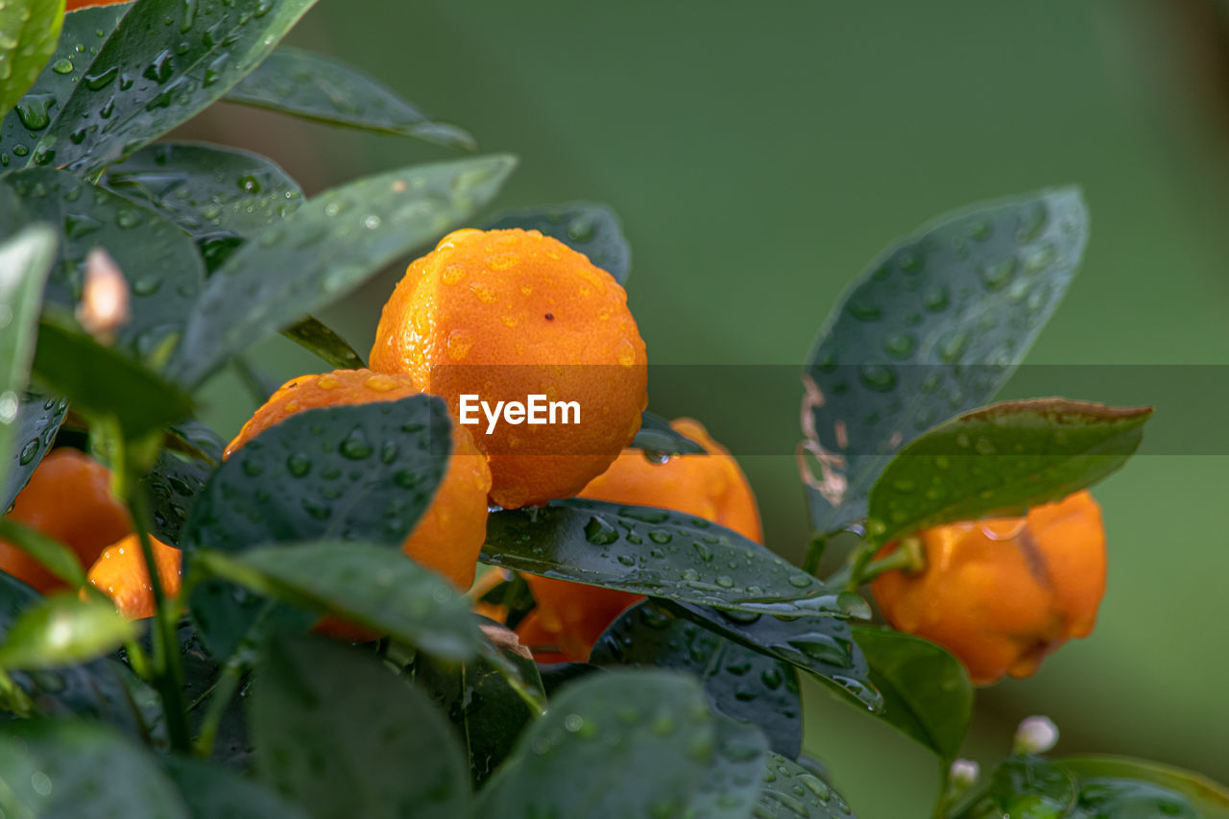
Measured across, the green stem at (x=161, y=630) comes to 0.1 inches.
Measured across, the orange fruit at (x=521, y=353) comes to 1.6 inches.
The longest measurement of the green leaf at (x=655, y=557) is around 2.2 inches.
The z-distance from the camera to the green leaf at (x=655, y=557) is 9.0 inches.
